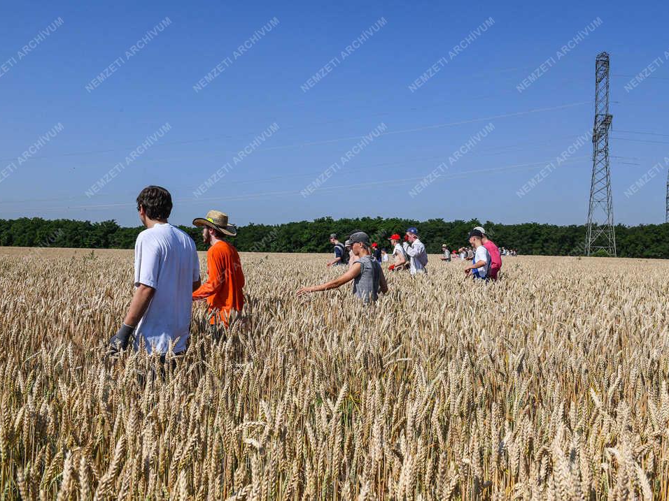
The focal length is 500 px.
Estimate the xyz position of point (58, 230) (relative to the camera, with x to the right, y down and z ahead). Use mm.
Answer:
(-26833, -1895, 48307)

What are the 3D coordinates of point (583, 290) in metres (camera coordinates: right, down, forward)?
(4.07, 0.65, 8.27)

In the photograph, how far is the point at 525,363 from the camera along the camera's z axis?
3032 mm

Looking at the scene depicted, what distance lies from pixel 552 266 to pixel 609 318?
18264mm

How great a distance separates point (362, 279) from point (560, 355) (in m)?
2.79

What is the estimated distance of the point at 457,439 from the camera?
6.14 feet

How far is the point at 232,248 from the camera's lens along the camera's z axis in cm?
441

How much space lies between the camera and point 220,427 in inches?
68.6

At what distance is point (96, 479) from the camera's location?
175 cm

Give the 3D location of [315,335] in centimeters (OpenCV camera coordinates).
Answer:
(-13, 61, 356)

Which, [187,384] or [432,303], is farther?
[432,303]

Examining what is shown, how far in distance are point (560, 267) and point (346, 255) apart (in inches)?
356

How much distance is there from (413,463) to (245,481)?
74 cm

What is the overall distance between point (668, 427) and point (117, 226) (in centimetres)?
5318

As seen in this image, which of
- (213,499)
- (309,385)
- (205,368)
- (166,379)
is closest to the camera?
(213,499)

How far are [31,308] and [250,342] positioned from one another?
8.48 ft

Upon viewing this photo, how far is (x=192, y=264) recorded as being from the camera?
3203mm

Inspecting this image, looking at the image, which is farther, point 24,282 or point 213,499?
point 24,282

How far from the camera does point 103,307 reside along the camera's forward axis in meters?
4.63

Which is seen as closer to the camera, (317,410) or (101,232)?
(317,410)

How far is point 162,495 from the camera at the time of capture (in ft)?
4.99

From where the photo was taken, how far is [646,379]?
2.62 metres

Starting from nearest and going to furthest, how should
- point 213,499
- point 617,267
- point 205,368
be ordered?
point 213,499 → point 205,368 → point 617,267
